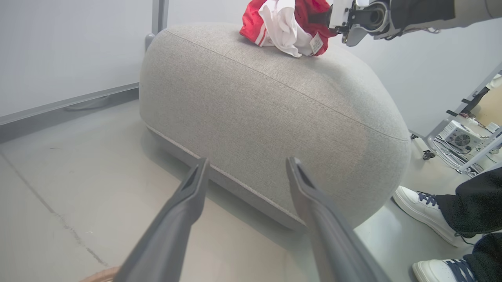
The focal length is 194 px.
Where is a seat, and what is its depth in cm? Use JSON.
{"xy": [274, 109], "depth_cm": 30.6}
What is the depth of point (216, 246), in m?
0.395
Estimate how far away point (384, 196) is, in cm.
30.4
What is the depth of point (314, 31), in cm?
35.8
